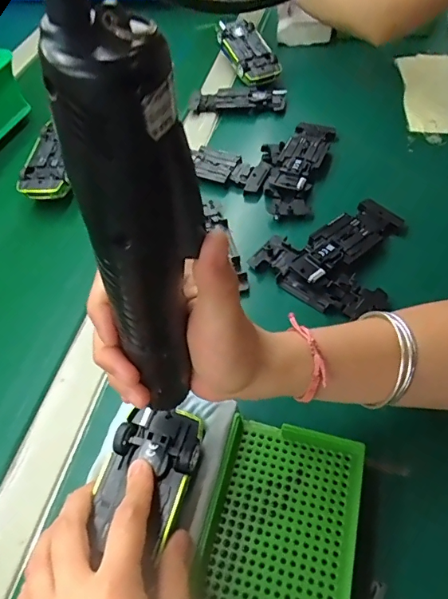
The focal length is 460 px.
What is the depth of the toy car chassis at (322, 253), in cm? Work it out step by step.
Edges: (249, 264), (404, 221)
True size ≈ 15.4 cm
Size in the image = √((404 − 249)² + (264 − 221)²) = 161 px
Distance from the camera = focal length × true size / size in the image = 460 × 15.4 / 161 = 44.0 cm
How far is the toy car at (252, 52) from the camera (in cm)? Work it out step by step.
Edges: (222, 20), (263, 84)
True size ≈ 10.9 cm
Size in the image = √((263 − 222)² + (84 − 20)²) = 76 px
Distance from the camera = focal length × true size / size in the image = 460 × 10.9 / 76 = 66.0 cm
